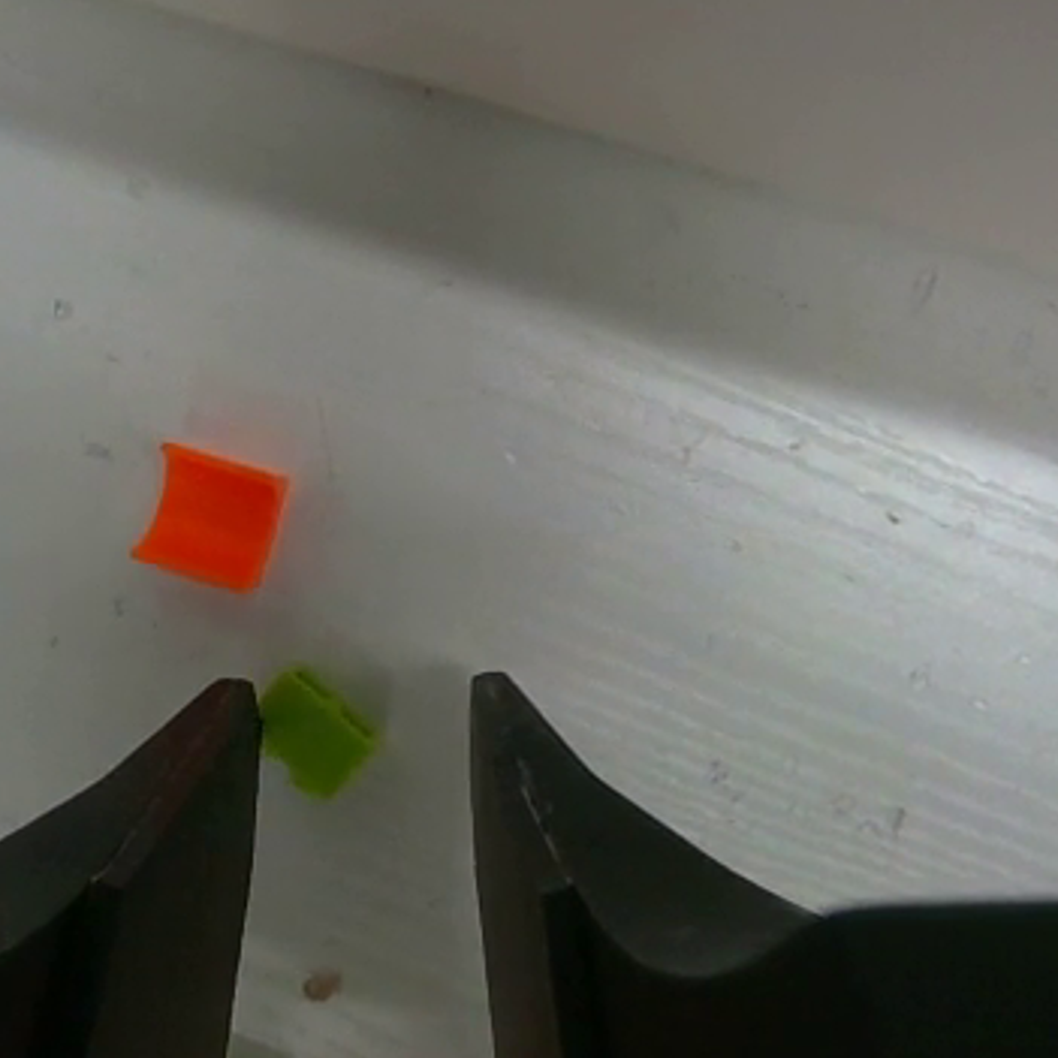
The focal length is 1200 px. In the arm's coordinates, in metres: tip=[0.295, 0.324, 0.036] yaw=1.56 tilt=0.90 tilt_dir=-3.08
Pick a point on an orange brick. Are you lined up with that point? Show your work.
Orange brick: pixel (212, 513)
Going straight down, the gripper lands at: (373, 693)
Offset right in the picture ≈ -0.021 m
Offset up in the picture ≈ 0.024 m
Picture right, in the arm's axes = (cos(yaw), sin(yaw)) = (cos(1.56), sin(1.56)) = (0.011, 1.000)
Picture up, in the arm's axes = (-sin(yaw), cos(yaw)) = (-1.000, 0.011)
Move = offset right × picture right + offset up × picture up = -0.021 × (0.011, 1.000) + 0.024 × (-1.000, 0.011) = (-0.024, -0.021) m
New position = tip + move = (0.295, 0.324) + (-0.024, -0.021) = (0.271, 0.303) m
Distance to move = √((-0.024)² + (-0.021)²) = 0.032 m
Lined up (within 0.02 m)? 0.032 ≥ 0.02, so no
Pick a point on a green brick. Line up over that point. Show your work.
Green brick: pixel (314, 724)
Going straight down, the gripper lands at: (373, 693)
Offset right in the picture ≈ -0.008 m
Offset up in the picture ≈ -0.004 m
Picture right, in the arm's axes = (cos(yaw), sin(yaw)) = (cos(1.56), sin(1.56)) = (0.011, 1.000)
Picture up, in the arm's axes = (-sin(yaw), cos(yaw)) = (-1.000, 0.011)
Move = offset right × picture right + offset up × picture up = -0.008 × (0.011, 1.000) + (-0.004) × (-1.000, 0.011) = (0.004, -0.008) m
New position = tip + move = (0.295, 0.324) + (0.004, -0.008) = (0.299, 0.316) m
Distance to move = √(0.004² + (-0.008)²) = 0.009 m
Lined up before the move (within 0.02 m)? 0.009 < 0.02, so yes
